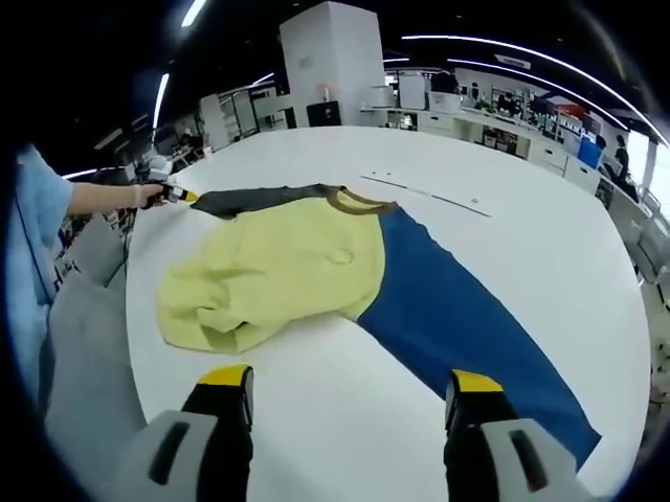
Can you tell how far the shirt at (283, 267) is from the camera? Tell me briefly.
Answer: About 0.269m from the camera.
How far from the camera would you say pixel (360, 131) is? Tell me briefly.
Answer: 0.914m, roughly.
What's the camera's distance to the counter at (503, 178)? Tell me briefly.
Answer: 0.440m.
